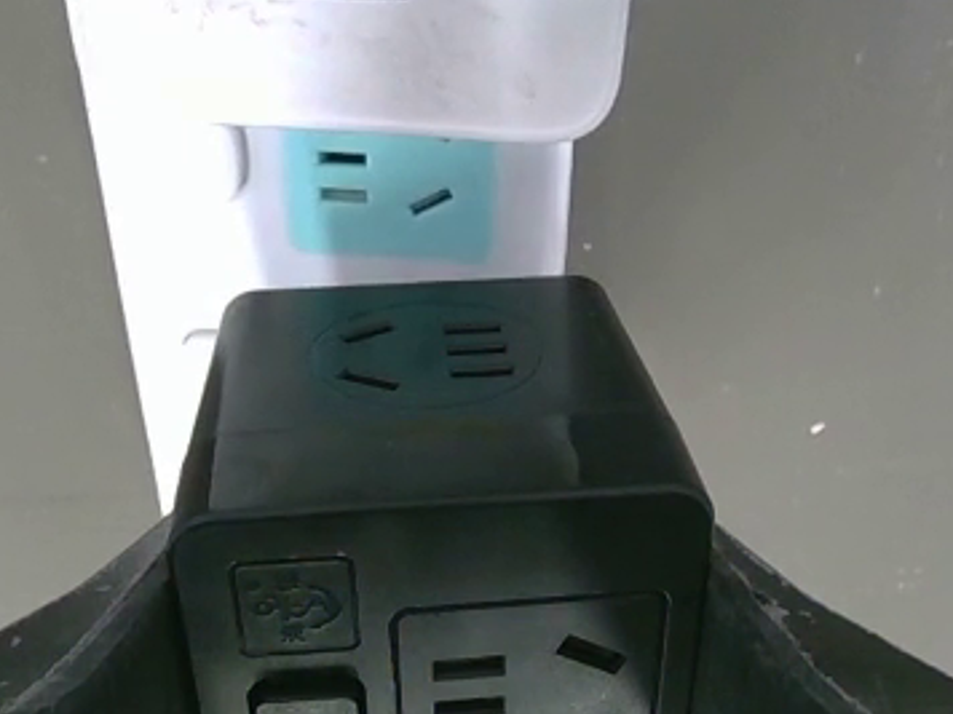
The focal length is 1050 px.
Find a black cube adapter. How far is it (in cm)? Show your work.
Position in the image: (443, 522)
Opposite edges: (181, 595), (709, 548)
Size in the image = √((709 - 181)² + (595 - 548)²) = 530 px
Real size ≈ 5.7 cm
Distance = focal length × real size / size in the image = 1050 × 5.7 / 530 = 11.3 cm
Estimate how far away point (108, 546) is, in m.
0.26
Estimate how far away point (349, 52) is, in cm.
10.0
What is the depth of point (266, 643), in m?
0.11
